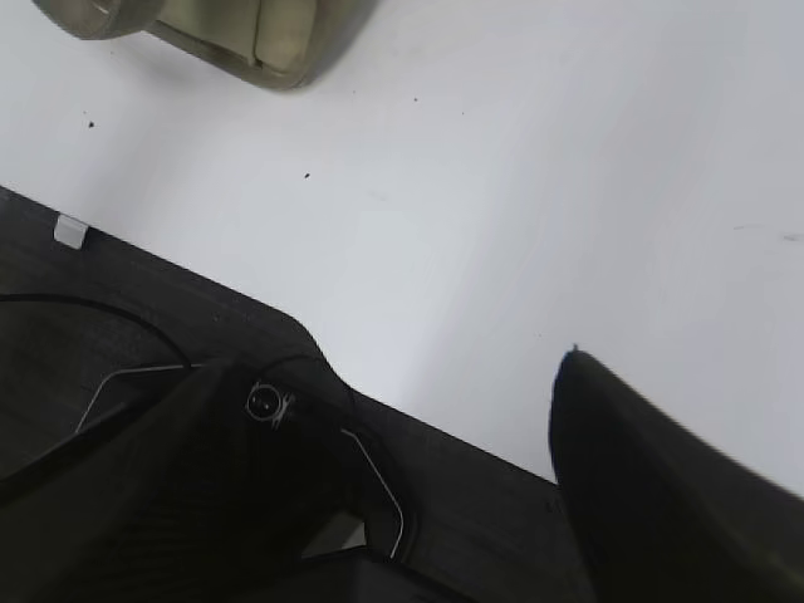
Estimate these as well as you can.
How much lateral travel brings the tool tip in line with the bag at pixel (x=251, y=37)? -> Compared with the fingertips, the bag at pixel (x=251, y=37) sits off to the side by 8.5 cm to the left.
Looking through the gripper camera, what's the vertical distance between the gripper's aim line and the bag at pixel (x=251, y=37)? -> From the hand camera's perspective, the bag at pixel (x=251, y=37) is offset from the gripper centerline by 5.1 cm up.
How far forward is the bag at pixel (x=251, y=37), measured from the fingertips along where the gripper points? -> Along the gripper's pointing direction, the bag at pixel (x=251, y=37) lies ahead of the fingertips by 31.5 cm.
